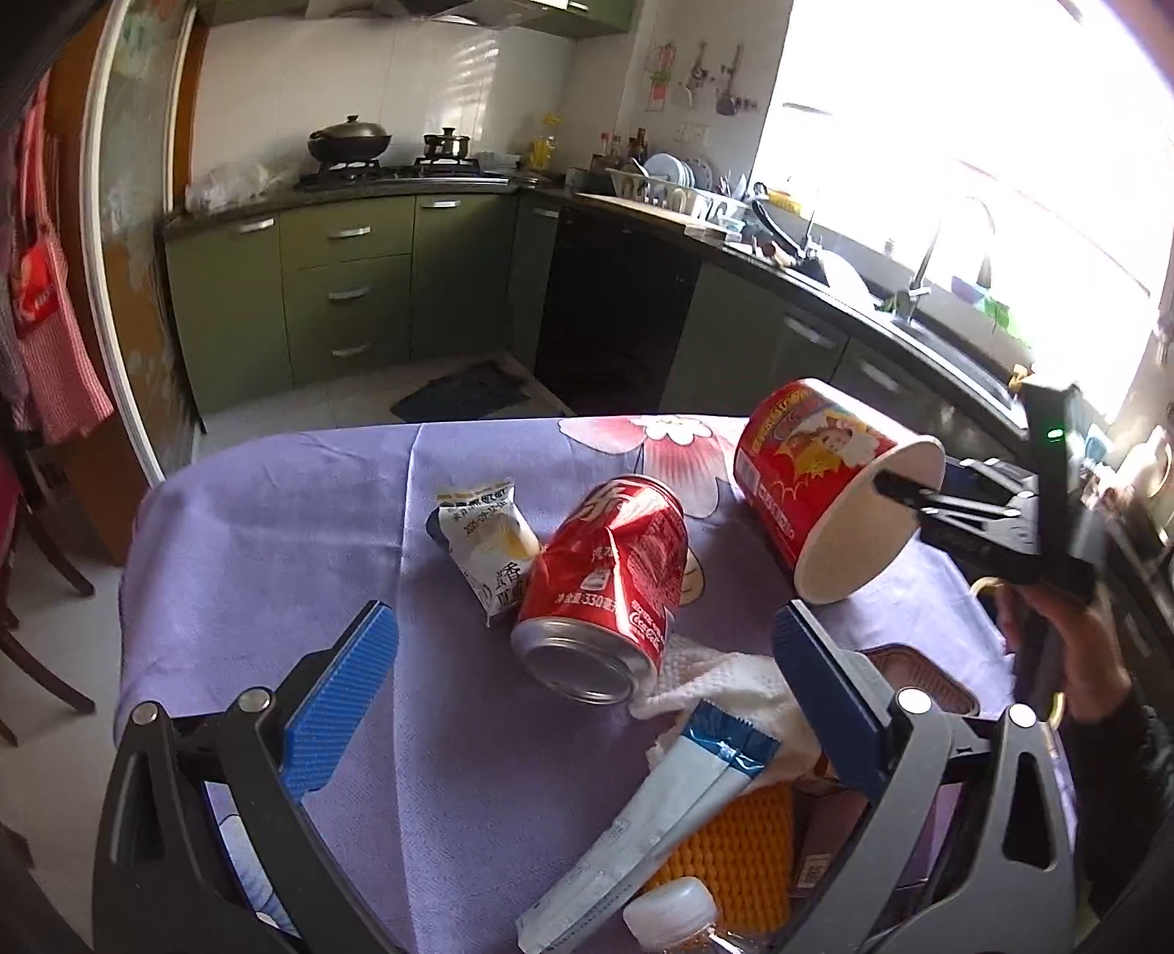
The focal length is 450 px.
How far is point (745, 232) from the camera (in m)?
1.17
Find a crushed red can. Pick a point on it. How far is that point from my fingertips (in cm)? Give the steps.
Where the fingertips would meet: pixel (582, 598), depth: about 13.1 cm
Crushed red can: pixel (601, 601), depth: about 17.2 cm
Ahead = object depth - fingertip depth = 17.2 - 13.1 = 4.1 cm
Right of the fingertips: about 0.7 cm
Down from the fingertips: about 1.2 cm
Distance = sqrt(ahead^2 + right^2 + down^2) = sqrt(4.1^2 + 0.7^2 + 1.2^2) = 4.3 cm
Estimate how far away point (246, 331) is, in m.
1.12
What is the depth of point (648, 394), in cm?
123.9
